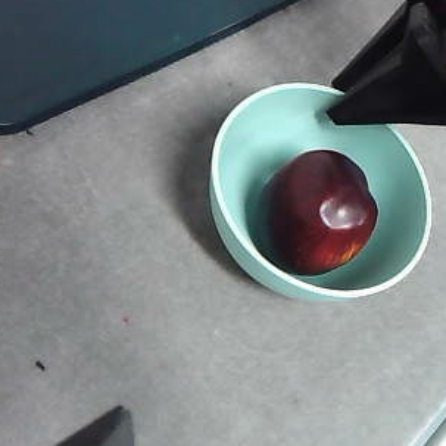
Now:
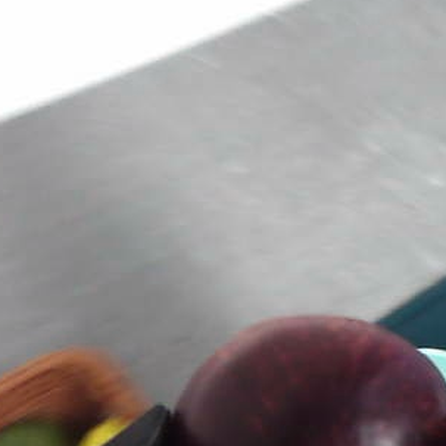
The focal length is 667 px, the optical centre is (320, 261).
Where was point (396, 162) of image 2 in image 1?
out of view
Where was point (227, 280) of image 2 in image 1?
out of view
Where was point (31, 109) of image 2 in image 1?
out of view
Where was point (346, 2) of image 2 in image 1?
out of view
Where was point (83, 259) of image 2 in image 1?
out of view
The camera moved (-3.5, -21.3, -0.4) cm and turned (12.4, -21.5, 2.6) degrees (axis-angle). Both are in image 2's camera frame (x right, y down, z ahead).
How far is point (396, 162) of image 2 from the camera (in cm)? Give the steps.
In image 1: out of view, so can't triangulate
Estimated depth ≈ 60.8 cm
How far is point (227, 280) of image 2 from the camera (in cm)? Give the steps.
In image 1: out of view, so can't triangulate
Estimated depth ≈ 52.9 cm
